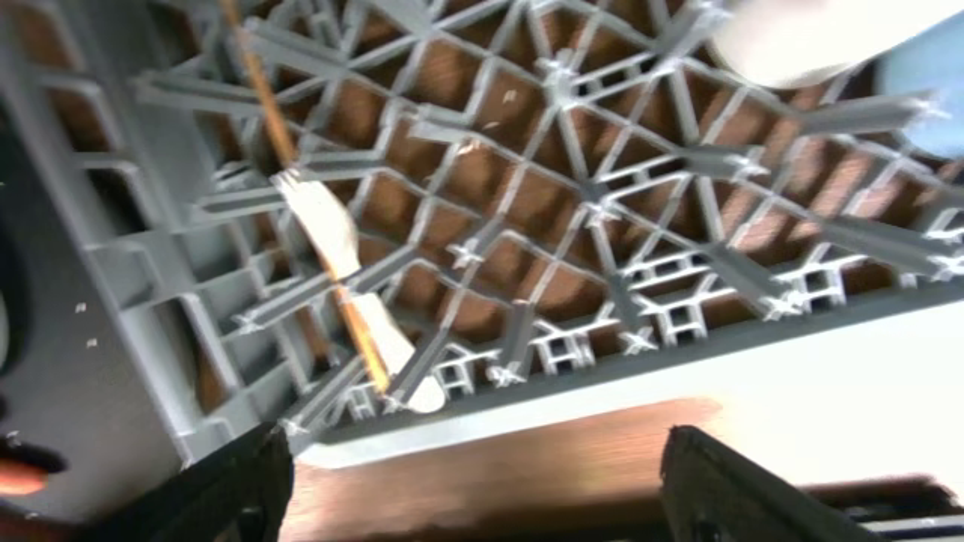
**If the aim is to nudge the light blue cup at [931, 98] so it ends up further from the fork at [339, 247], should the gripper contact the light blue cup at [931, 98] on its right or left side from the camera's perspective?**
left

**If I exchange the positions of the fork at [339, 247] and the light blue cup at [931, 98], which way does the light blue cup at [931, 98] travel in this photo, left or right?**
left

**If a ripple spread out evenly in all directions from the camera, which object would it pass first, the fork at [339, 247] or the light blue cup at [931, 98]?**
the light blue cup

